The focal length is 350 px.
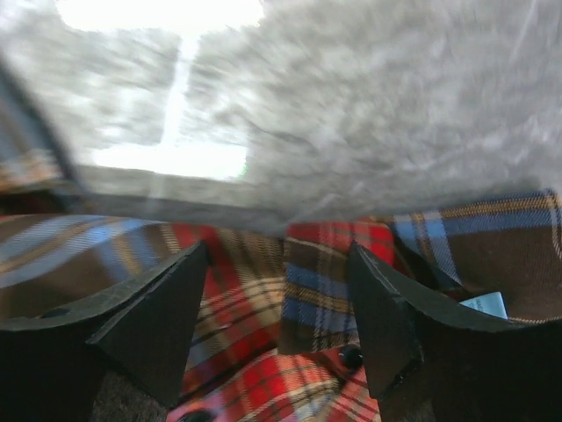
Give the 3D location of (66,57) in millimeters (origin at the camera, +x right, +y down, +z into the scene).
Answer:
(-99, -68, 153)

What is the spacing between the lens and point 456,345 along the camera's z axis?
0.052 meters

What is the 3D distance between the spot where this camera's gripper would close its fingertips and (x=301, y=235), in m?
0.014

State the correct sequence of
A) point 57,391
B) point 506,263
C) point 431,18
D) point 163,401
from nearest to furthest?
point 57,391, point 163,401, point 431,18, point 506,263

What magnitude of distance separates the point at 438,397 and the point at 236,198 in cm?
13.0

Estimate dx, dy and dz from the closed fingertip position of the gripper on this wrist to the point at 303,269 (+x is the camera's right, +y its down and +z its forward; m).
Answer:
(0.012, 0.008, 0.002)

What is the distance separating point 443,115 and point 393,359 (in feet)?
0.348

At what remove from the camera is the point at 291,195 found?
17.0 cm

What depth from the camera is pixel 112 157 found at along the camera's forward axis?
6.76 inches

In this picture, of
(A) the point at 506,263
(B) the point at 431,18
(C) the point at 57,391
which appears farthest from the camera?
(A) the point at 506,263

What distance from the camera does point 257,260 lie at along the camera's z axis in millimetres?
161

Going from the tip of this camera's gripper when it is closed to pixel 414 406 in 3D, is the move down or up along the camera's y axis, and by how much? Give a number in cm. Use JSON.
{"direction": "down", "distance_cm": 2.4}

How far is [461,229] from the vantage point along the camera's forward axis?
161 mm

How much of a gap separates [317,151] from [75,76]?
0.380 ft

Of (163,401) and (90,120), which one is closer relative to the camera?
(163,401)

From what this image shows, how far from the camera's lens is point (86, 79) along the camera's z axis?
0.512 ft

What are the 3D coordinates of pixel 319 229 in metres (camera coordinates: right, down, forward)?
(0.014, 0.009, 0.156)

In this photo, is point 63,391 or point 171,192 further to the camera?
point 171,192

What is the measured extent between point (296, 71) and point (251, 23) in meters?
0.026

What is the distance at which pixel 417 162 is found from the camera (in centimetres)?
15.6

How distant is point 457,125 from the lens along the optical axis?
0.481 feet

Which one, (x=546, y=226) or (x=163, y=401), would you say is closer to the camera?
(x=163, y=401)

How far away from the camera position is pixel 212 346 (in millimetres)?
156

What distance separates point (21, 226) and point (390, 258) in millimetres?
169

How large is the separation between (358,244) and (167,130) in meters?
0.102

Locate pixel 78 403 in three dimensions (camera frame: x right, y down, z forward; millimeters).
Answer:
(-40, 37, 65)

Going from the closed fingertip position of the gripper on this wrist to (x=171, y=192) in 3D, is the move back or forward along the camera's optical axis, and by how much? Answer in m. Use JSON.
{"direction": "forward", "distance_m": 0.028}
